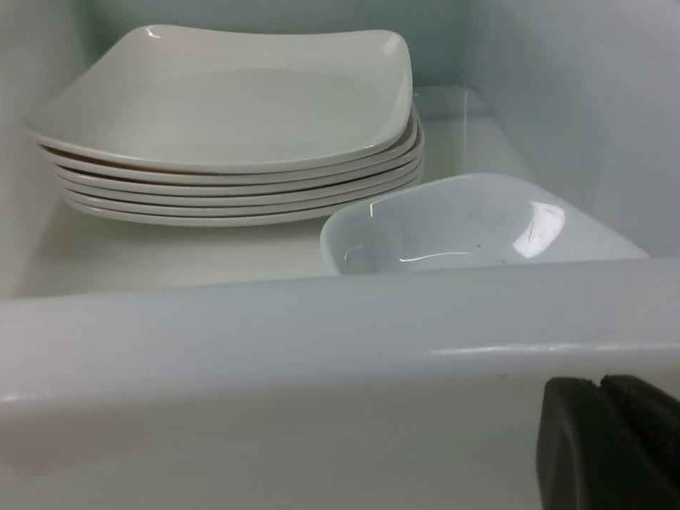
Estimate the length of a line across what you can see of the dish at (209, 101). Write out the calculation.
Real span ~ 22.5 cm
Edges: (58, 96), (410, 104)
Apparent span = sqrt((410 - 58)**2 + (104 - 96)**2) = 352 px
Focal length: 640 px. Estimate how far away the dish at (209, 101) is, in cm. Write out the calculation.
Depth = focal length * real span / apparent span = 640 * 22.5 / 352 = 40.9 cm
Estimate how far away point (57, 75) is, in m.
0.44
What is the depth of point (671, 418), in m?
0.10
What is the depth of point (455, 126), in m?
0.53
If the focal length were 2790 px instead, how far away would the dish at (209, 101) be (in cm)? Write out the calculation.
Depth = focal length * real span / apparent span = 2790 * 22.5 / 352 = 178.3 cm
